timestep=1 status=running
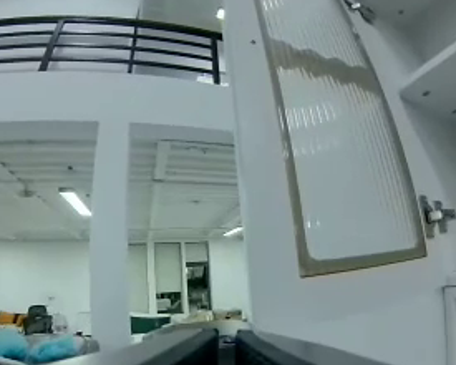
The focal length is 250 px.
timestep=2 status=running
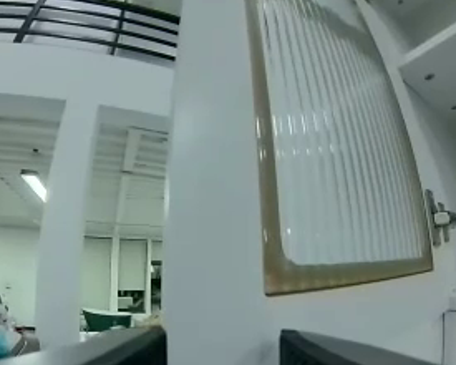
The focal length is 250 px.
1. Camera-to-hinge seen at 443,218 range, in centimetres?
22 centimeters
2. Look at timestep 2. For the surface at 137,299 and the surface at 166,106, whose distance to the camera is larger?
the surface at 137,299
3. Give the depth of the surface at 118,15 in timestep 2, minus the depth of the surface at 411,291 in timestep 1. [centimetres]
184 centimeters
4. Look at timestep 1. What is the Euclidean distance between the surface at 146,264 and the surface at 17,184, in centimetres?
288 centimeters
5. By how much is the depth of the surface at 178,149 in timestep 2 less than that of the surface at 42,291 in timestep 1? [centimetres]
373 centimeters
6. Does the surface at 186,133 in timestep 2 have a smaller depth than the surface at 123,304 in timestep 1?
yes
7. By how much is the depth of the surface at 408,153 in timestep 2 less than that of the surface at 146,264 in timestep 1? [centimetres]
456 centimeters
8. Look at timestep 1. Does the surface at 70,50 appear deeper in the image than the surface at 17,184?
no
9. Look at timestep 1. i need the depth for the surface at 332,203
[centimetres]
25 centimeters
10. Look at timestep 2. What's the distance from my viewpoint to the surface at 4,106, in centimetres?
141 centimeters
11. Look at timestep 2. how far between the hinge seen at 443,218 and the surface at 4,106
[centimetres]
224 centimeters
